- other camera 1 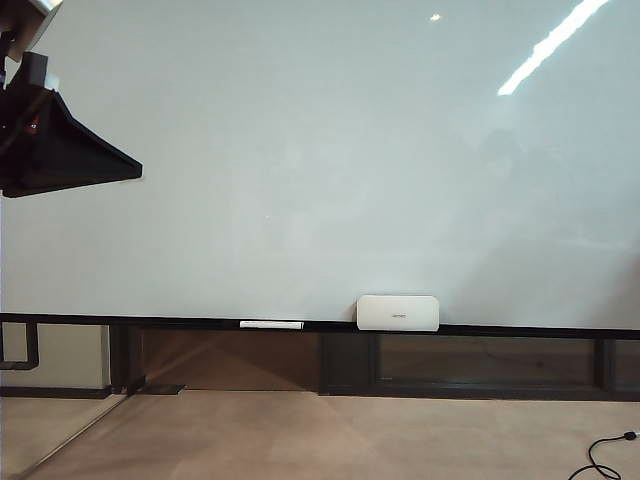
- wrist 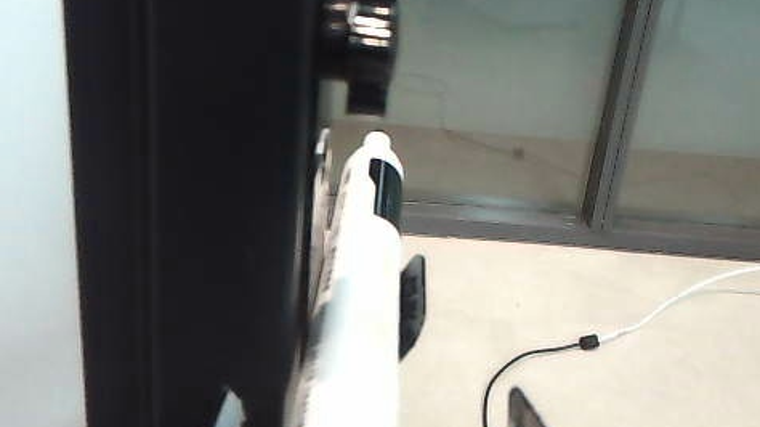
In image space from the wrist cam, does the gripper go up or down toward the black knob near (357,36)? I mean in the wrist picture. up
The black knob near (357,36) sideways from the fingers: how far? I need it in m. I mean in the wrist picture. 0.004 m to the left
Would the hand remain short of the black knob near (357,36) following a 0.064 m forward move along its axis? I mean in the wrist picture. no
